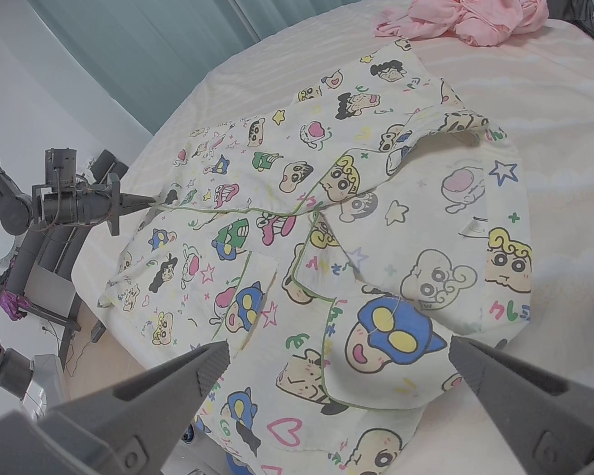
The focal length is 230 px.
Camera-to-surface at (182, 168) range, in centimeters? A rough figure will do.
48 cm.
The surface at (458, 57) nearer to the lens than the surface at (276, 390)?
No.
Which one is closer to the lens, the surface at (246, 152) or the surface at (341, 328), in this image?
The surface at (341, 328).
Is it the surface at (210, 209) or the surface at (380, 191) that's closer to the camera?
The surface at (380, 191).
